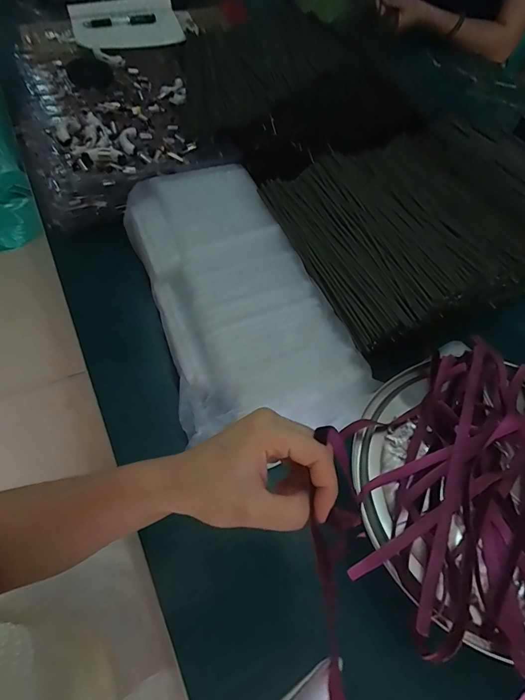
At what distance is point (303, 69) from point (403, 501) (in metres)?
0.661

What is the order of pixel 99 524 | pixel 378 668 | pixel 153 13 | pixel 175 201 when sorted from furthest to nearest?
pixel 153 13
pixel 175 201
pixel 378 668
pixel 99 524

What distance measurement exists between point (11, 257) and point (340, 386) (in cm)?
147.6

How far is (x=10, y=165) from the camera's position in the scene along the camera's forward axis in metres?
1.332

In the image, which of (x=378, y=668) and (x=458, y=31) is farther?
(x=458, y=31)

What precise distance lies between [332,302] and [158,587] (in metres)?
0.359

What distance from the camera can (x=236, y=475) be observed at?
23.9 cm

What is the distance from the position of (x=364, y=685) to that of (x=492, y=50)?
4.545 feet

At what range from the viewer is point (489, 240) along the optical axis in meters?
0.558

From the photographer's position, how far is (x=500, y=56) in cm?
105.6

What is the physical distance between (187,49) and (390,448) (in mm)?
807

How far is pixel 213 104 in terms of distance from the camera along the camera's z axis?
0.691 metres

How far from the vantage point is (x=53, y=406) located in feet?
4.396

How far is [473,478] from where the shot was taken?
35.9 centimetres

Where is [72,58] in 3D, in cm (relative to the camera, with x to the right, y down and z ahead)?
(-32.6, -50.1, 68.6)

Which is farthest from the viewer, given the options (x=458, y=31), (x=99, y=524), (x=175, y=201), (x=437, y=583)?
(x=458, y=31)

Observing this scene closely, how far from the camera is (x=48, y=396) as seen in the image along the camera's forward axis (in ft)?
4.318

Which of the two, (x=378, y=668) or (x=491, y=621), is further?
(x=378, y=668)

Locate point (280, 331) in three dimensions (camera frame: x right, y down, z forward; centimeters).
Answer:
(2.2, -2.2, 47.7)

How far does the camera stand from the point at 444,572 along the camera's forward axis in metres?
0.326

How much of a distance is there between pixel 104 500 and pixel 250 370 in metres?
0.217

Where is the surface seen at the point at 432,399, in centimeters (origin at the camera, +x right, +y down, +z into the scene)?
(17.4, 5.1, 41.0)

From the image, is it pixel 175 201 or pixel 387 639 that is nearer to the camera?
pixel 387 639
